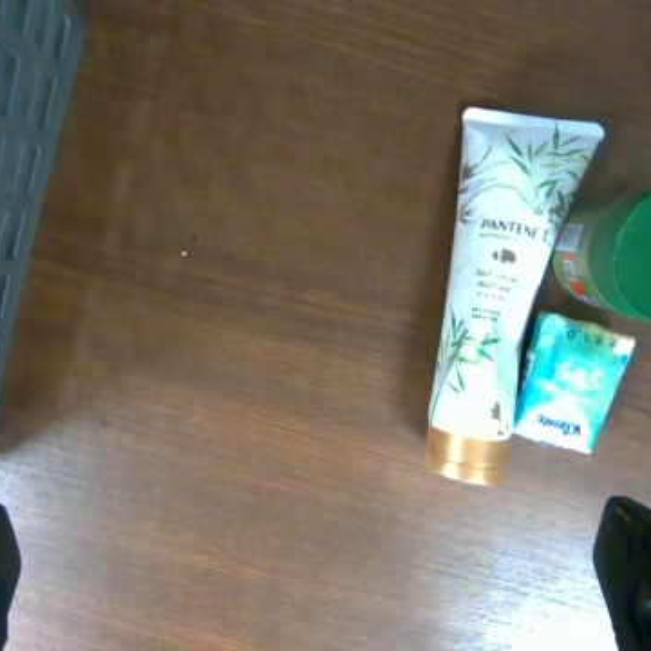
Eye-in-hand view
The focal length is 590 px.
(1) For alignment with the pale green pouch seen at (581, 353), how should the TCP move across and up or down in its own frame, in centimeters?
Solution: right by 15.5; down by 8.9
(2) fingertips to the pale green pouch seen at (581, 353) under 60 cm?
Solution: yes
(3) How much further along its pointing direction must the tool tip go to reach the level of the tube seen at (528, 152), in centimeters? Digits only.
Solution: 26.5
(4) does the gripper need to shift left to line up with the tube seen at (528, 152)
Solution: no
